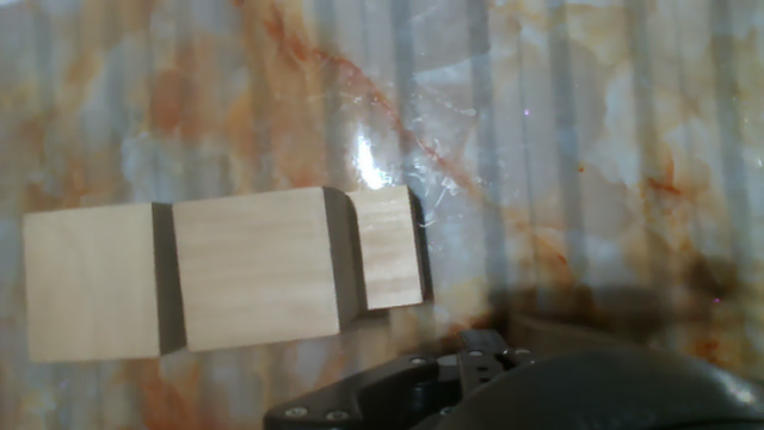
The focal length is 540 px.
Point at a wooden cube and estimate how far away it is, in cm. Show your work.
Location: (383, 204)
Edges: (378, 190), (397, 305)
Size in the image = sqrt((397 - 378)^2 + (305 - 190)^2) = 117 px
Physical size: about 5.6 cm
Depth = focal length * physical size / size in the image = 540 * 5.6 / 117 = 25.8 cm
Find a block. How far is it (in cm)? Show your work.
Location: (104, 306)
Edges: (26, 290), (178, 277)
Size in the image = sqrt((178 - 26)^2 + (290 - 277)^2) = 153 px
Physical size: about 6.2 cm
Depth = focal length * physical size / size in the image = 540 * 6.2 / 153 = 21.9 cm
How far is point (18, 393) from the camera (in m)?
0.34
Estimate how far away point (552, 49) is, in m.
0.32
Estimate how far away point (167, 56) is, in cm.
33.7
